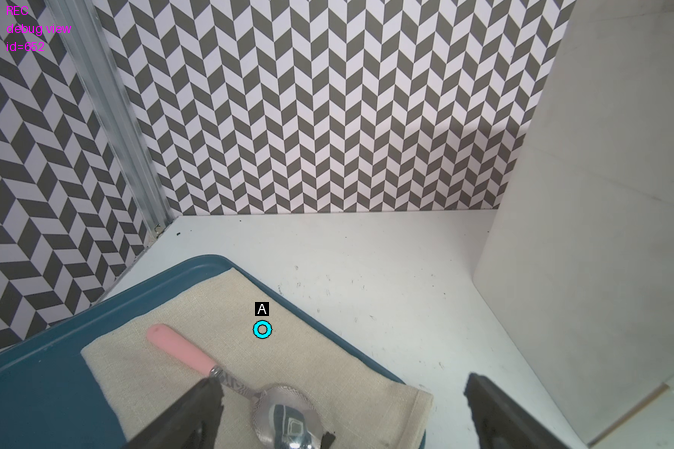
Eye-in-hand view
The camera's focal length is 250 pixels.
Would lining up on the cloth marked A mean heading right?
No
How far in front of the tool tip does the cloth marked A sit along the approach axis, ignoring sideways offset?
4.8 in
